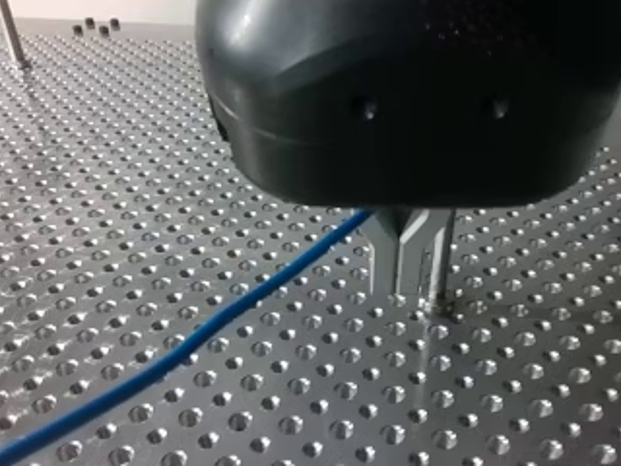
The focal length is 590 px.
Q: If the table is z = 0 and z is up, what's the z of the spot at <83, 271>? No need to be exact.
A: It's 0cm up.
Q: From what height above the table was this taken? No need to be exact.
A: The camera is at 19cm.
